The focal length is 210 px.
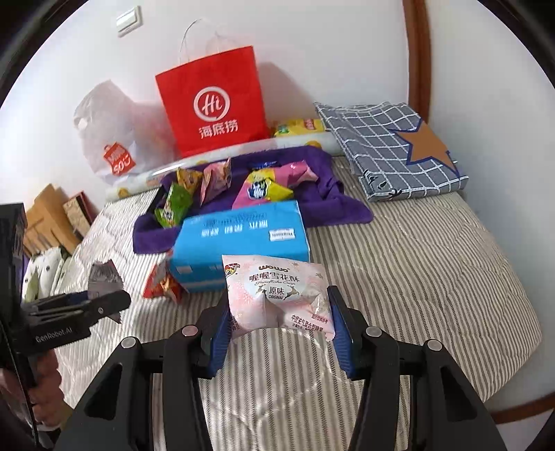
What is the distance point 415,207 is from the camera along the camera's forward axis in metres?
0.312

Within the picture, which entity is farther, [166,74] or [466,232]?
[166,74]

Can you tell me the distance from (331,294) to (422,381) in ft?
0.204

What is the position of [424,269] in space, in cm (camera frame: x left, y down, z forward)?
(-18.5, 4.3, 23.2)

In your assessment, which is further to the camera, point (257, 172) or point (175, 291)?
point (257, 172)

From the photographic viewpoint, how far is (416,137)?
383 mm

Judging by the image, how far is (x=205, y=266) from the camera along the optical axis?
21.1 centimetres

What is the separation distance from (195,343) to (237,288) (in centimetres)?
3.7

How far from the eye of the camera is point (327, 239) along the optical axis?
28.8 cm

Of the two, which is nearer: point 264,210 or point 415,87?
point 264,210

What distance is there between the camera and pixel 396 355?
5.8 centimetres

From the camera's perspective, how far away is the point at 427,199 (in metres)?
0.325

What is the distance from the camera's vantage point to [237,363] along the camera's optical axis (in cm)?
18.7

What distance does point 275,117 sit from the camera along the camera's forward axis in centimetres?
53.3

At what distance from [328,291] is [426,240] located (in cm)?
24.6

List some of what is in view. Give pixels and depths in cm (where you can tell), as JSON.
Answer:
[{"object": "pink packet", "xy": [278, 295], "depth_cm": 9.6}, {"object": "red wrapper", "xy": [161, 283]}]

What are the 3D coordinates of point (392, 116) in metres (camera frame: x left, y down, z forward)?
(-0.277, -0.300, 0.424)

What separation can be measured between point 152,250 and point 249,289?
28.2 cm
